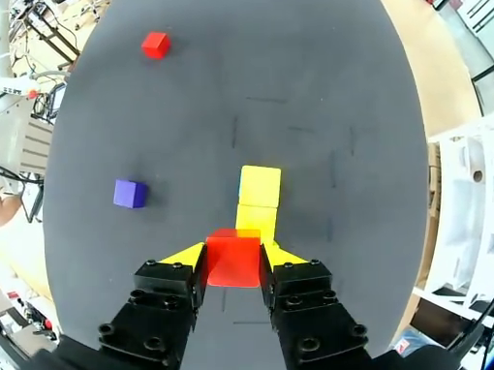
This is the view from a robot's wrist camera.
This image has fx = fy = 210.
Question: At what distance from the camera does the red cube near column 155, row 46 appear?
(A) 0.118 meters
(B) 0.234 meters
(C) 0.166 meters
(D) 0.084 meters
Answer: (B)

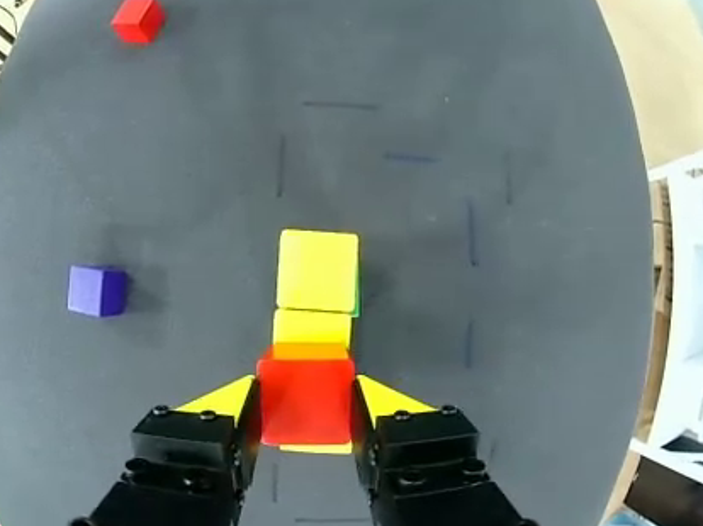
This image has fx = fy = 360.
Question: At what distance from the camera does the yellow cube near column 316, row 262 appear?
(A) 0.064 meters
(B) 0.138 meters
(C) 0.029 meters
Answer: (B)

